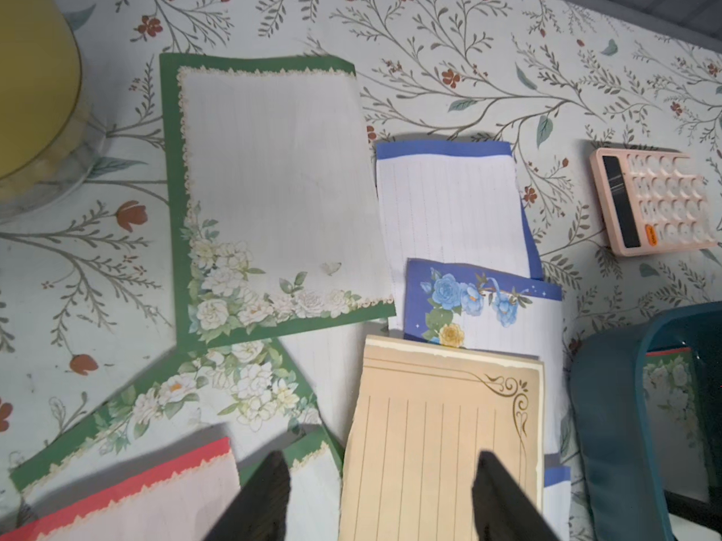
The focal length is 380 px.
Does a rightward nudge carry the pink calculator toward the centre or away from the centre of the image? away from the centre
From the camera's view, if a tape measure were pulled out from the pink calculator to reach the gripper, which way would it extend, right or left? left
